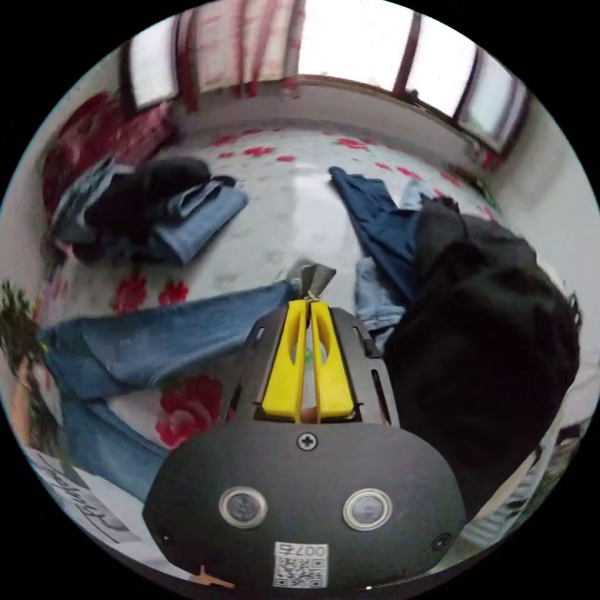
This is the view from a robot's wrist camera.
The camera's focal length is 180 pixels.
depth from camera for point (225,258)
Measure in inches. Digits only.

13.9

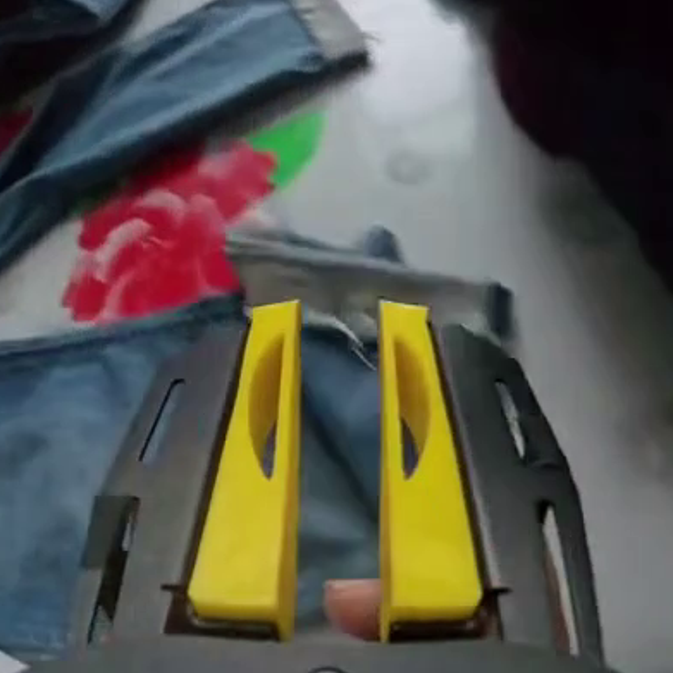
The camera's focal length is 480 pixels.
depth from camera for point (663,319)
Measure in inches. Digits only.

8.5

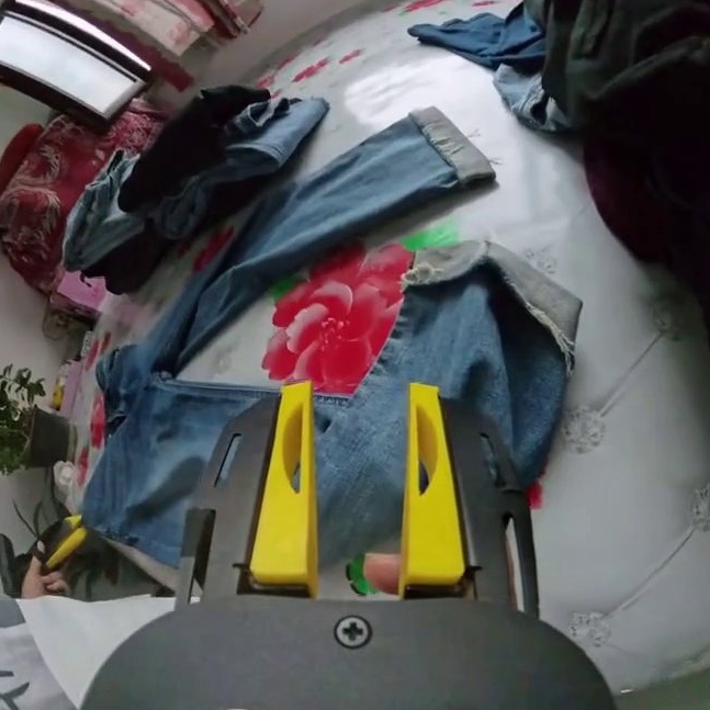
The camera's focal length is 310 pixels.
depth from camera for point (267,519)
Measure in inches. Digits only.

2.6

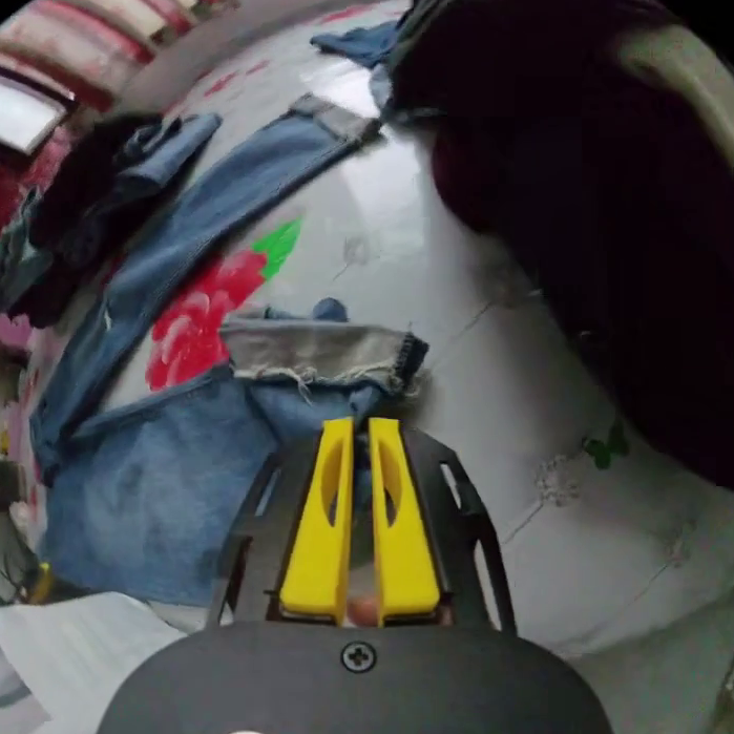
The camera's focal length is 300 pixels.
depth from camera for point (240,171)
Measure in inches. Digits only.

12.4

